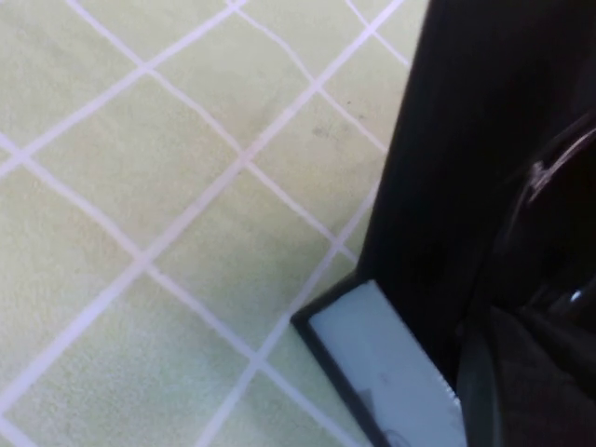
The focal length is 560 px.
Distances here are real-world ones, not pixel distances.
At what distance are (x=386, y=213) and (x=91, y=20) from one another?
111 mm

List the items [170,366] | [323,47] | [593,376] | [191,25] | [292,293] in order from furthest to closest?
1. [323,47]
2. [191,25]
3. [292,293]
4. [170,366]
5. [593,376]

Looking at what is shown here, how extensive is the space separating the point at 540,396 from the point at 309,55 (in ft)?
0.50

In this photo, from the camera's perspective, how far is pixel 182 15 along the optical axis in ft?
0.60

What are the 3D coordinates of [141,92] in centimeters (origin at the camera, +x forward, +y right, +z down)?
(16.4, -4.4, -4.0)

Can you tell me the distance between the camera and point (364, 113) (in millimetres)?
206

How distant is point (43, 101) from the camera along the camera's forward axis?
0.15 m

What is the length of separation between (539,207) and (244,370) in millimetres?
89

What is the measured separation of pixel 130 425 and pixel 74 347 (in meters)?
0.02

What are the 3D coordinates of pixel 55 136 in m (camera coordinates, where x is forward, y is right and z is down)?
(0.147, -0.062, -0.025)

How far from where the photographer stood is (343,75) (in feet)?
0.68

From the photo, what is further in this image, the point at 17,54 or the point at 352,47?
the point at 352,47

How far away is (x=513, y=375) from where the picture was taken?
8.8 centimetres

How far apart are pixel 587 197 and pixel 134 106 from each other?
12.7 cm

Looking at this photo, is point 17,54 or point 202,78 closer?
point 17,54

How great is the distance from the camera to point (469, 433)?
0.11 metres

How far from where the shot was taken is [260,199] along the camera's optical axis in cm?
16.9

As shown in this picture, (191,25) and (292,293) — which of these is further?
(191,25)

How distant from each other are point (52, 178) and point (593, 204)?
5.58 inches

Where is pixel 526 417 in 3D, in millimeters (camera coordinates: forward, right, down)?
(77, 32, 25)

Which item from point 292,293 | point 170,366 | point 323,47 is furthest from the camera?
point 323,47

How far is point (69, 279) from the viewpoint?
0.13 m

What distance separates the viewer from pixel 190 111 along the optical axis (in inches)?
6.66
